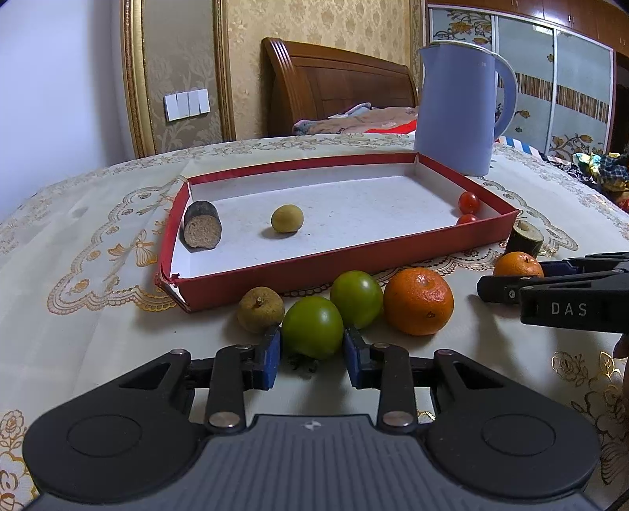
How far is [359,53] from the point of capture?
1.541 meters

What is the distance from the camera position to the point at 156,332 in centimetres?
17.0

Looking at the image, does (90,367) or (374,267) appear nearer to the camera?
(90,367)

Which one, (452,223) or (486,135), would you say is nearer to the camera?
(452,223)

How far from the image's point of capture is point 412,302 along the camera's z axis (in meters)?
0.159

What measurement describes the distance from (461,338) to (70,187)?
72.6 cm

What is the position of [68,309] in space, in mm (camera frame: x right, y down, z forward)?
(-208, 45, 181)

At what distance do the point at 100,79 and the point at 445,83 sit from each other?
949 millimetres

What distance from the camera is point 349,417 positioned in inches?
2.40

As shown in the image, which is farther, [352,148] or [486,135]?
[352,148]

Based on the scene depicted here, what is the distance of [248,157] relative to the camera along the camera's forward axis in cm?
49.2

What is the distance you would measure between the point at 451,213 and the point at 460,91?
0.796 ft

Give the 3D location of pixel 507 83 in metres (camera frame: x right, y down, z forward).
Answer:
(0.366, -0.327, 0.400)

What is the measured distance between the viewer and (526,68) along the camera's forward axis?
7.160 feet

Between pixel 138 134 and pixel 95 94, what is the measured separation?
0.723 ft

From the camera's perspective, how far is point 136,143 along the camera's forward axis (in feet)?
2.437

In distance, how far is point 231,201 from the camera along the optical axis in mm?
330

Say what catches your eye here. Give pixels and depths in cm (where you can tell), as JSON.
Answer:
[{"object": "yellow-green longan", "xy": [288, 218], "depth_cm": 25.9}, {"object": "brown longan", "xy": [260, 309], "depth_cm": 16.3}, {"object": "red tray", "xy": [353, 263]}, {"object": "orange", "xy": [419, 301], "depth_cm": 15.8}, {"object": "bed headboard", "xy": [334, 89], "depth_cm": 137.7}, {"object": "tall blue kettle", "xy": [461, 106], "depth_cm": 39.2}]
